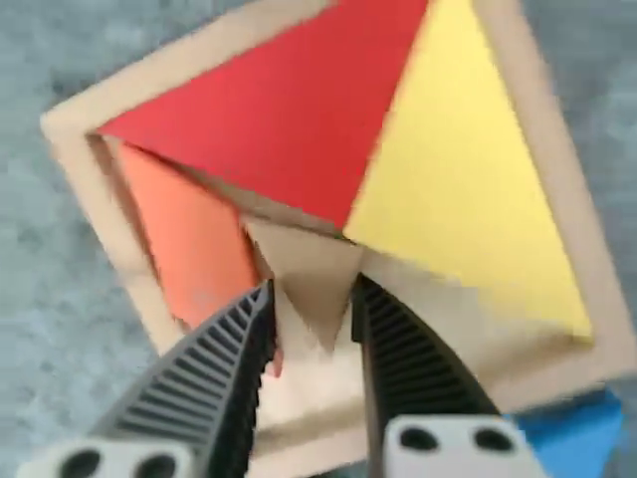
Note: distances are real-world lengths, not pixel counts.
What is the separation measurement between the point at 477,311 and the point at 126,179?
104mm

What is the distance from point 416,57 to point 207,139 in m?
0.06

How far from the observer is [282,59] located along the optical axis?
11.3cm

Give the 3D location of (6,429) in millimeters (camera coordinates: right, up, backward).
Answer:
(-106, -65, -152)

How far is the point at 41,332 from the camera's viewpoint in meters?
0.14

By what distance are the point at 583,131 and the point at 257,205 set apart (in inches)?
3.51

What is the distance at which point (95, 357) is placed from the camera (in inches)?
5.67

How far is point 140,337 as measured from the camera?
14.1cm

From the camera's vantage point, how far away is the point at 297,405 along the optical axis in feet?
0.46

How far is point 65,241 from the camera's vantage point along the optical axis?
138 millimetres

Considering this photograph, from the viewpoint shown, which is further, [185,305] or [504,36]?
[185,305]

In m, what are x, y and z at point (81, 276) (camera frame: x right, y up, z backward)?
(-0.073, -0.011, -0.140)

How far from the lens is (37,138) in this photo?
0.13m

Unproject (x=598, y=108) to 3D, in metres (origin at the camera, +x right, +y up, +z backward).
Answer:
(0.073, 0.034, -0.117)

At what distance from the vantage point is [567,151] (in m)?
0.11

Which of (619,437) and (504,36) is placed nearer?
(504,36)

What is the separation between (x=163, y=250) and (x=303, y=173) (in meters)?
0.05

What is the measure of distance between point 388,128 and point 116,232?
3.20 inches

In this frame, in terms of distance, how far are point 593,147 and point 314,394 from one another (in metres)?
0.10

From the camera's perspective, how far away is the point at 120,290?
0.456 feet

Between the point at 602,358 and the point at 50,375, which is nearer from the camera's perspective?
the point at 602,358
